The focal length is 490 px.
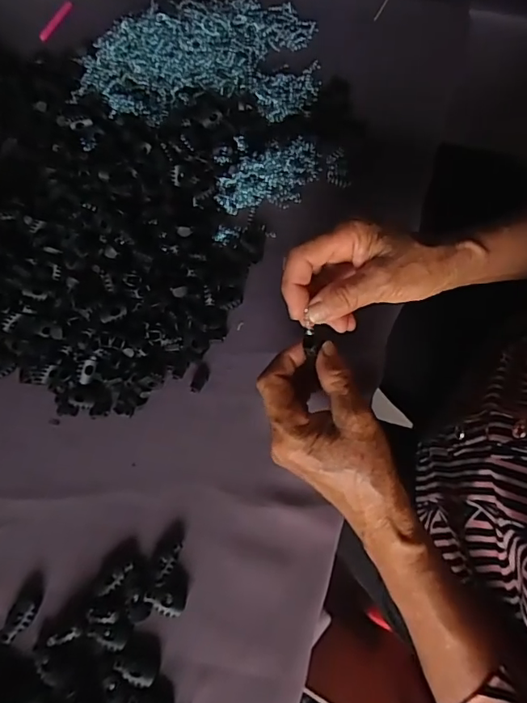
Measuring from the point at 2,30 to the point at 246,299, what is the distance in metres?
0.455

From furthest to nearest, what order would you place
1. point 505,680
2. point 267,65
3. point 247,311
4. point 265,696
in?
1. point 267,65
2. point 247,311
3. point 265,696
4. point 505,680

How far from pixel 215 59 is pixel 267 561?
48.3 cm

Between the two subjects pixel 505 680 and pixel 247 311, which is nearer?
pixel 505 680

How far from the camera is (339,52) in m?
0.545

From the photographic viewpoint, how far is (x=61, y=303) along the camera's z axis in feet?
1.447

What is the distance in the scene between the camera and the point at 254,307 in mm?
438

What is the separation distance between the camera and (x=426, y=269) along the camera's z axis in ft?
1.009

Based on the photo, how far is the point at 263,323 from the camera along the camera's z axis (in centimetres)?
43.6

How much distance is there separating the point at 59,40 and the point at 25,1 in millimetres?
86

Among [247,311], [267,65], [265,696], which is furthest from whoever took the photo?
[267,65]

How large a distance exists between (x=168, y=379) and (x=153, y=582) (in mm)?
140

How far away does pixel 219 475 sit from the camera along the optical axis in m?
0.408

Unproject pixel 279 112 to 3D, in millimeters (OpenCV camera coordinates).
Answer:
(16, -251, 480)

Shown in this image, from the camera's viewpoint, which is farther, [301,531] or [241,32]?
[241,32]

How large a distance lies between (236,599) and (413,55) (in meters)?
0.596

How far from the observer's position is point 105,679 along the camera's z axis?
0.377m

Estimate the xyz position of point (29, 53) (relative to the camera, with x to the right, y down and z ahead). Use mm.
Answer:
(-271, -347, 548)

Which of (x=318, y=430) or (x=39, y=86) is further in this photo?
(x=39, y=86)

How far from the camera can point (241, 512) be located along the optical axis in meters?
0.398

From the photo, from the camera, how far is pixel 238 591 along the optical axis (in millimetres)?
386

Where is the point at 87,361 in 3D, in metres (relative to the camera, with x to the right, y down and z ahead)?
(-0.139, 0.003, 0.420)

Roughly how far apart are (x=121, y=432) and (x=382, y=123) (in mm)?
389
